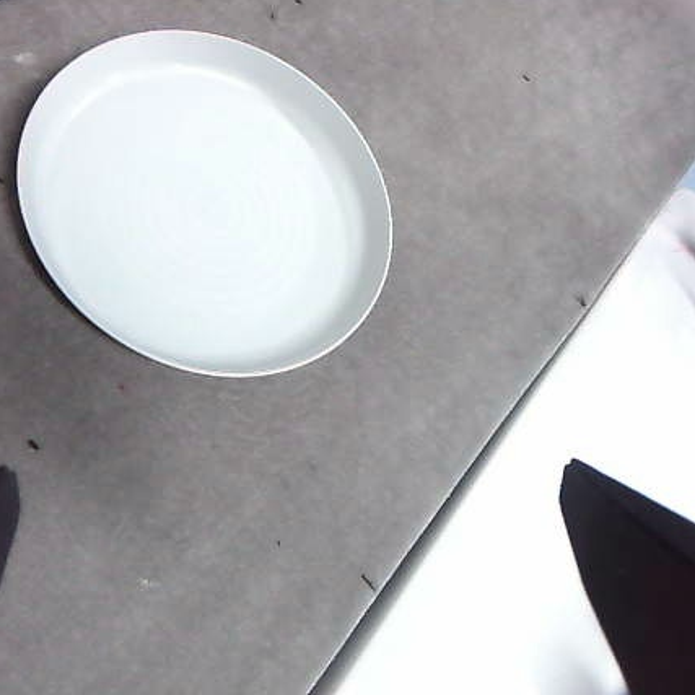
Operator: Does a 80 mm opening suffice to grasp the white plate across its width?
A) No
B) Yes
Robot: A
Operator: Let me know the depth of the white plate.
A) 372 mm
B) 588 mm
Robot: A
